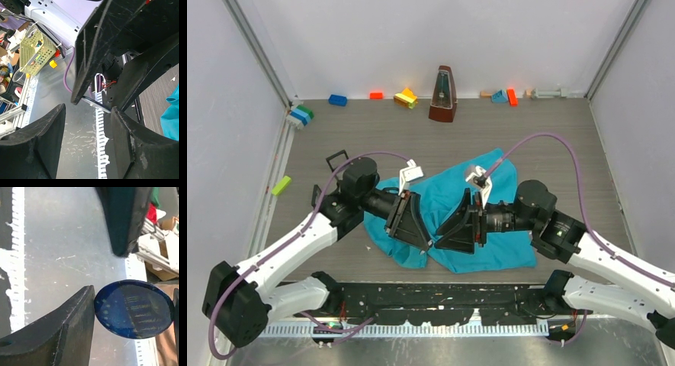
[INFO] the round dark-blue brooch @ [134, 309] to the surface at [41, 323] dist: 5.6 cm
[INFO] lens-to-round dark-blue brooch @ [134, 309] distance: 13.6 cm
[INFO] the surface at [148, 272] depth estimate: 98.1 cm
